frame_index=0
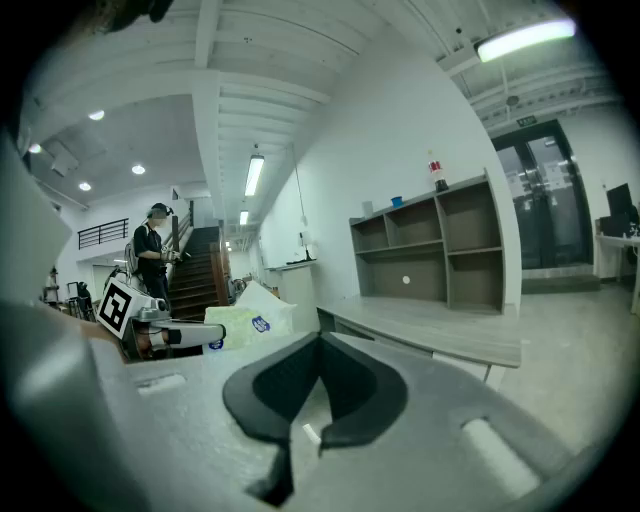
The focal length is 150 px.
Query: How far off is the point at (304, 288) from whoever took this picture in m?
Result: 1.48
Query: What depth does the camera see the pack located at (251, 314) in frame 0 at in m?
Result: 0.20
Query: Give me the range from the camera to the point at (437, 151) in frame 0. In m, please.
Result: 0.61
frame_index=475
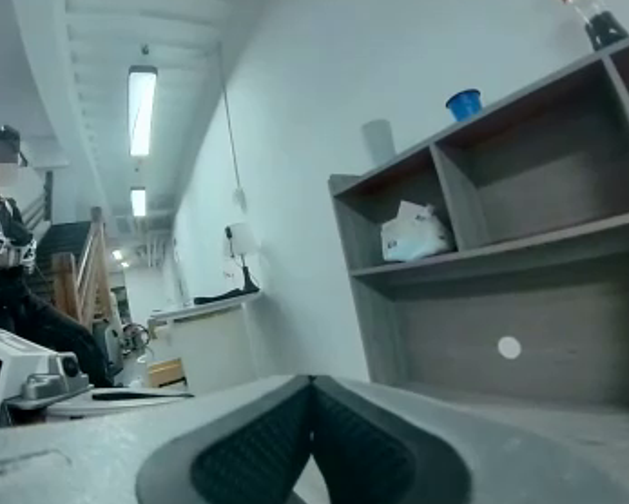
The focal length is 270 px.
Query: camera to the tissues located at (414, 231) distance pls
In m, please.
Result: 0.57
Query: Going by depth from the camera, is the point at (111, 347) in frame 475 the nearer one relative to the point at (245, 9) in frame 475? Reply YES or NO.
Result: NO
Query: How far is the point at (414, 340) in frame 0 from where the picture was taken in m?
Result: 0.47
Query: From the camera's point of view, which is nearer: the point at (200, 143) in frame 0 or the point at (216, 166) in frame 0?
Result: point at (200, 143) in frame 0
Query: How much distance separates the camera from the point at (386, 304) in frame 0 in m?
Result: 0.87
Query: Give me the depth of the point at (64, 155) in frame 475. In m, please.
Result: 2.14
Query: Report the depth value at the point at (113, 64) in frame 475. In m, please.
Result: 1.58
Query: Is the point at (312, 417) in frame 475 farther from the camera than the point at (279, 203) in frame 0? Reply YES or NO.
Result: NO
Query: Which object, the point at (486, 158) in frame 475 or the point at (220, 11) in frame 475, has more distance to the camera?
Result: point at (220, 11) in frame 475
